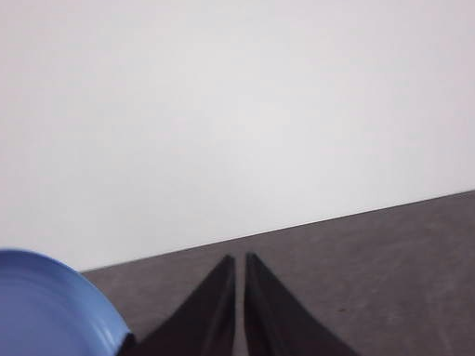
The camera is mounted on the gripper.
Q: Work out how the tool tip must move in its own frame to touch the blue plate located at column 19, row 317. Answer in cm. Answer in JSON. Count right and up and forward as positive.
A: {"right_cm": -18.9, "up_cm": -17.9, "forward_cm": 18.7}
